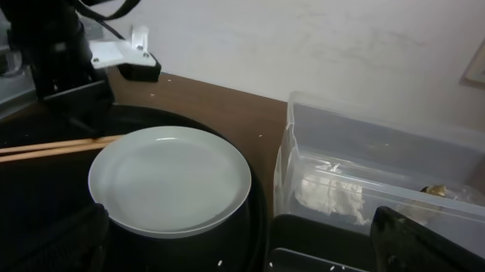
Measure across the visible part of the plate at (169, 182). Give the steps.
Actual size ≈ 18.1 cm
Opposite edges: (88, 182), (250, 182)
Apparent size = 250 - 88 = 162 px
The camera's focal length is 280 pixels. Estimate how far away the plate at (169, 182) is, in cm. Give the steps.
Distance = focal length × actual size / apparent size = 280 × 18.1 / 162 = 31.3 cm
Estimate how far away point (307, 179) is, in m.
0.272
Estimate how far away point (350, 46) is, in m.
0.557
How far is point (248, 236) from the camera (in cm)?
28.4
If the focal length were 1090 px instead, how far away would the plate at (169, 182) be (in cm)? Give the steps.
Distance = focal length × actual size / apparent size = 1090 × 18.1 / 162 = 121.8 cm
